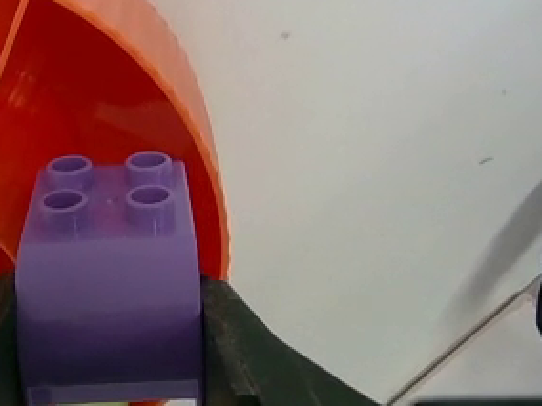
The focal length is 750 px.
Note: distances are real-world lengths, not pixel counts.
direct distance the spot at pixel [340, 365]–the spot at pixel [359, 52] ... 0.134 m
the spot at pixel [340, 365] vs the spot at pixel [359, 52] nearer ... the spot at pixel [359, 52]
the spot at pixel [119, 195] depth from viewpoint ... 0.153 m
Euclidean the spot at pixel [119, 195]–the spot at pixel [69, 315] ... 0.034 m
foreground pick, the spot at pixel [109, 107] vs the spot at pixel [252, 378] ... the spot at pixel [252, 378]
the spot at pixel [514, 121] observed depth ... 0.280 m
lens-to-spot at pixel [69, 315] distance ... 0.127 m
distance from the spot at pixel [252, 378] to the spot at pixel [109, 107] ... 0.170 m
